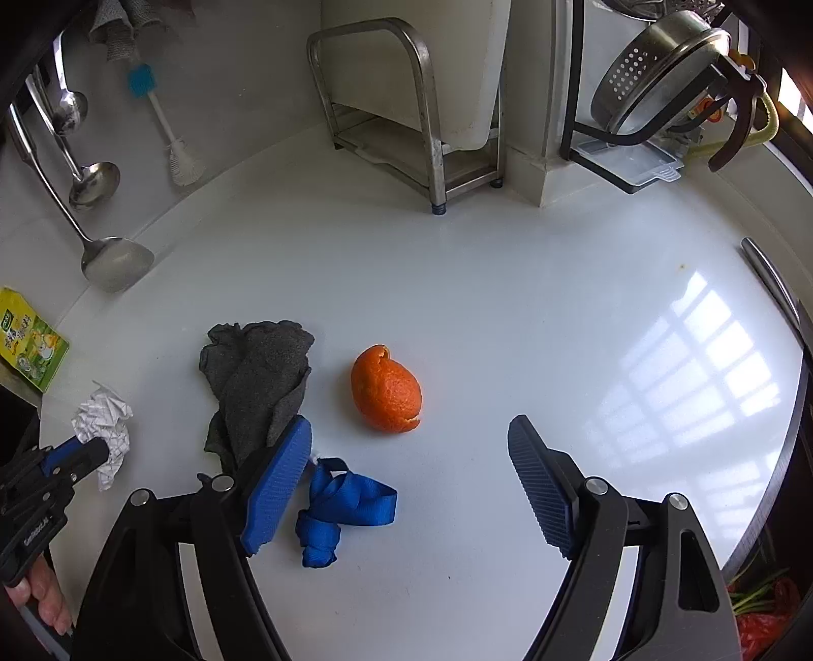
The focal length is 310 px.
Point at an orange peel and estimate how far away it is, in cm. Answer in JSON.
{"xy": [386, 389], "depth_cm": 15.3}
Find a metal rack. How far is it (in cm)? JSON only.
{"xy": [429, 110], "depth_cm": 16.5}
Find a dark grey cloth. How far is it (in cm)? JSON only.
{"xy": [259, 377], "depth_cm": 16.5}
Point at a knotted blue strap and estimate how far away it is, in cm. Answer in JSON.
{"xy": [338, 511], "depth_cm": 13.0}
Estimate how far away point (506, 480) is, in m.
0.148
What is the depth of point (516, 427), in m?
0.106
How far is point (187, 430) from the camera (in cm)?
18.3
